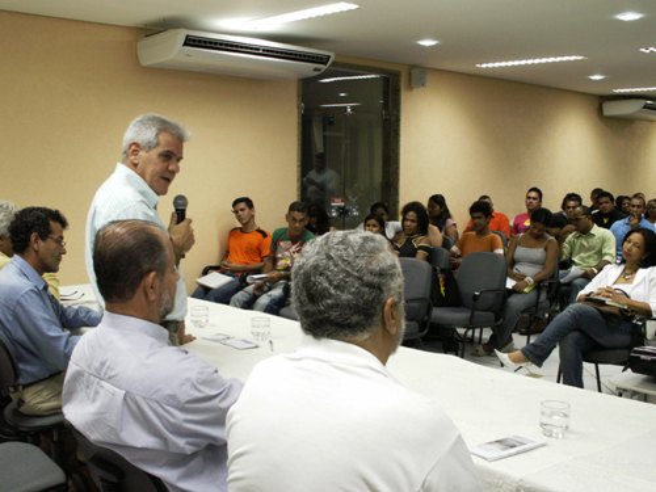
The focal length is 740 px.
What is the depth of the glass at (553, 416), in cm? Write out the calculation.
Opposite edges: (554, 400), (554, 438)
Actual size ≈ 10.3 cm
Size in pixels = 438 - 400 = 38 px
Distance from the camera = focal length · actual size / size in pixels = 740 · 10.3 / 38 = 200.6 cm
